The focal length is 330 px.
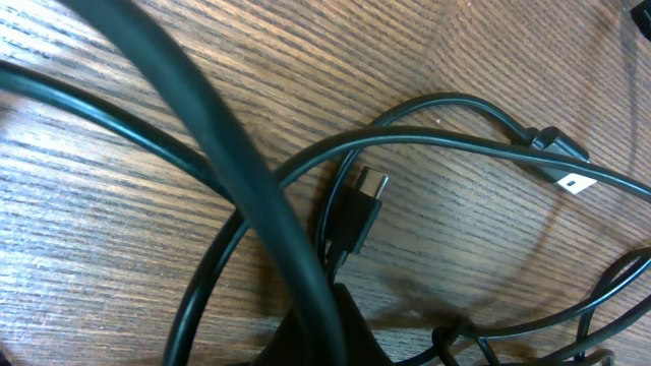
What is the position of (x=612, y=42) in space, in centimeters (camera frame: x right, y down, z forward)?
(10.4, -5.1, 11.8)

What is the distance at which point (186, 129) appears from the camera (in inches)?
2.97

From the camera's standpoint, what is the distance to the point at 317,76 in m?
0.084

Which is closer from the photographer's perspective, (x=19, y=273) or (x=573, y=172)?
(x=19, y=273)

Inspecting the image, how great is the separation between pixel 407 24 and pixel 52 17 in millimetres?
80

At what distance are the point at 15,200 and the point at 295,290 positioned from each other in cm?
6.1

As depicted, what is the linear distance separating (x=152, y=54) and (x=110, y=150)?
0.023 metres

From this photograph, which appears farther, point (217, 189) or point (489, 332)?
point (489, 332)

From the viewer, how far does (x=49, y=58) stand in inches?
2.52

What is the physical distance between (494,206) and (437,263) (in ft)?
0.096

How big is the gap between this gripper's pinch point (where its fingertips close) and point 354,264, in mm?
14

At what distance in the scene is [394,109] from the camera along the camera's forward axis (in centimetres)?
9.2

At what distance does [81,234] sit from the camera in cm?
7.3

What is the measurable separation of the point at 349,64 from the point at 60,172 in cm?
7.1

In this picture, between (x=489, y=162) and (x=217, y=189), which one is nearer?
(x=217, y=189)

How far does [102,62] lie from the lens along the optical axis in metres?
0.067

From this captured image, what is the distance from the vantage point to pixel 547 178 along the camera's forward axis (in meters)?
0.119

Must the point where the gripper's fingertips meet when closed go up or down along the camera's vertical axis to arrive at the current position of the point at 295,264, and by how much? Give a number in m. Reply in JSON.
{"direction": "up", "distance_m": 0.018}

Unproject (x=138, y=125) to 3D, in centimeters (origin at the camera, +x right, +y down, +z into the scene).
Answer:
(-4.0, -1.3, 7.1)

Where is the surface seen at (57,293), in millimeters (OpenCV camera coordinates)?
(-61, 25, 74)

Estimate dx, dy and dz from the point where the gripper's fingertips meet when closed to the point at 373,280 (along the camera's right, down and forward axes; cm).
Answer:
(1.6, -0.3, 1.1)

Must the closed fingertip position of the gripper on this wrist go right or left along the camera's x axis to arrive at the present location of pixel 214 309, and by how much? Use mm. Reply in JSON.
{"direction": "left", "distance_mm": 29}

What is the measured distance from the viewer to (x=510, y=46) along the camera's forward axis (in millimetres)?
103

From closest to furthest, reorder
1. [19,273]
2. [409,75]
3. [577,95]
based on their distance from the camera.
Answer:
[19,273] → [409,75] → [577,95]

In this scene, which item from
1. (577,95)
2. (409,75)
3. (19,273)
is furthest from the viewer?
(577,95)

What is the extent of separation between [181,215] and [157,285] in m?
0.019

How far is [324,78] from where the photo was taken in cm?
8.4
